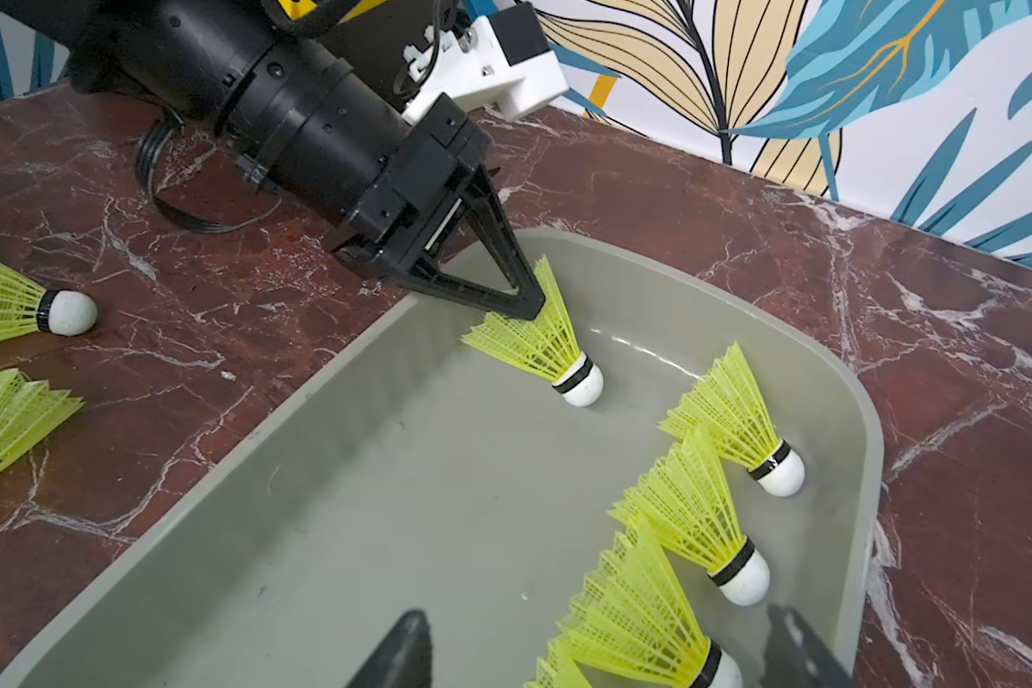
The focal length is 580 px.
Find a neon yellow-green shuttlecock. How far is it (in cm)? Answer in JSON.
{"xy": [722, 405], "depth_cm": 31.2}
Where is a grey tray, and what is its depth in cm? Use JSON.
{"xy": [423, 488], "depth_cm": 31.4}
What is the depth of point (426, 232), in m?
0.257
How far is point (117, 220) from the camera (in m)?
0.445
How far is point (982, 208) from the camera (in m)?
0.524
